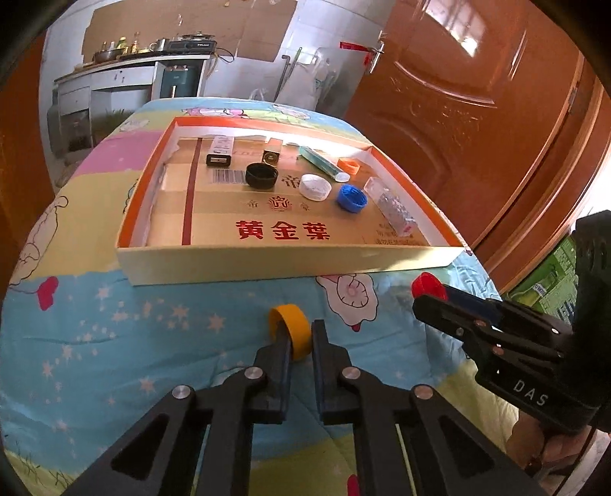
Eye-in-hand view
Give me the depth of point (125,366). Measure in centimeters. 8.6
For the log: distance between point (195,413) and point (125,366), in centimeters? 5.9
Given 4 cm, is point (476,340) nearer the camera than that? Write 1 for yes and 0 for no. 0
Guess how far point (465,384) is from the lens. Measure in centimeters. 13.9
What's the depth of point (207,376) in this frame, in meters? 0.102
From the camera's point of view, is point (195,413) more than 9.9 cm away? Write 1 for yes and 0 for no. 0
